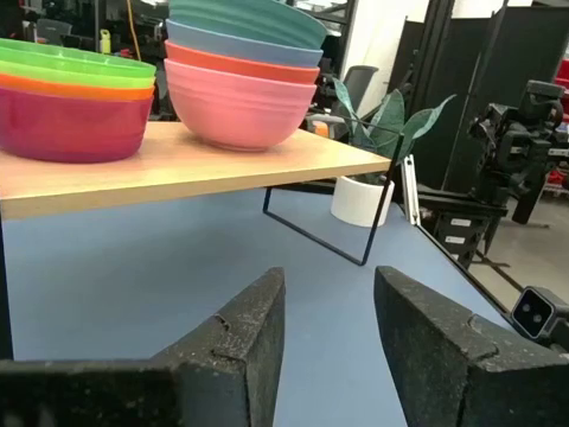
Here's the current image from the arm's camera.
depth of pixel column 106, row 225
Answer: About 50.9 centimeters.
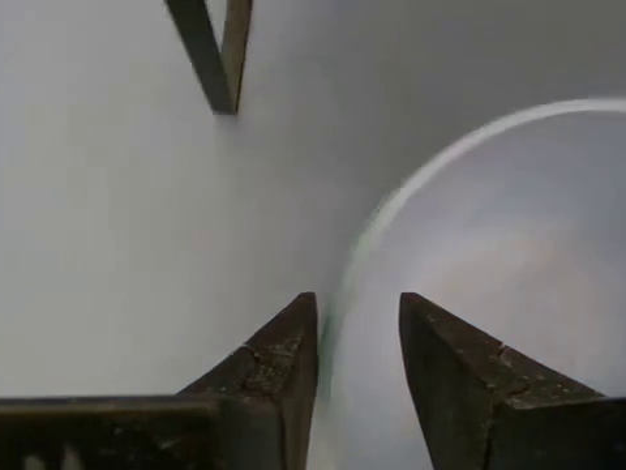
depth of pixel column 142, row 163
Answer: About 19.6 centimeters.
